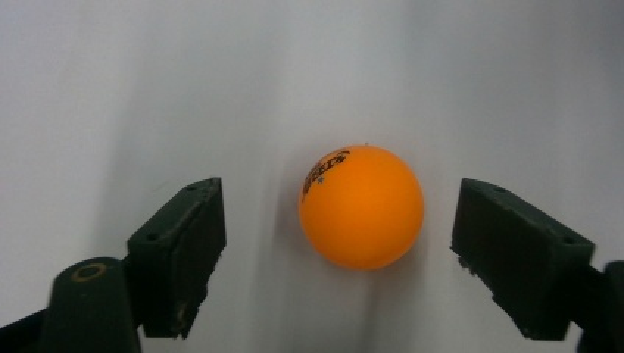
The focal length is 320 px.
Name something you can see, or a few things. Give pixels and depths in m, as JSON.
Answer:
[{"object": "orange ball", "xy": [361, 206], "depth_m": 0.089}]

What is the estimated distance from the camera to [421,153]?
0.130m

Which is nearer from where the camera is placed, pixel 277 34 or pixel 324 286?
pixel 324 286

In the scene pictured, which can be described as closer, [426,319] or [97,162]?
[426,319]

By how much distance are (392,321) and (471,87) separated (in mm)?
100

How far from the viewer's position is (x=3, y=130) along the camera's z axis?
0.474 feet

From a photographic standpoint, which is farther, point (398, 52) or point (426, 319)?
point (398, 52)

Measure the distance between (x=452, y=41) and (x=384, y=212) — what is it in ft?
0.305

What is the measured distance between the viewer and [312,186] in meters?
0.096

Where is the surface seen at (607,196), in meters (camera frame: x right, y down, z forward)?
(0.113, 0.008, 0.122)

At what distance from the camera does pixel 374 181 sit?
0.091 meters

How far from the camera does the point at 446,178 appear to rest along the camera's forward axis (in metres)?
0.127

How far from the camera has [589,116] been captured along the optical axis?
128 millimetres

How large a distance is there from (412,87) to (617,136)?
0.082 meters

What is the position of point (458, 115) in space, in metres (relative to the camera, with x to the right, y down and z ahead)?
(0.060, -0.025, 0.132)

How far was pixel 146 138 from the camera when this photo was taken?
0.139 meters

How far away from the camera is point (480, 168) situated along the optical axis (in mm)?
127

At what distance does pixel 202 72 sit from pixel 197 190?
7.6cm
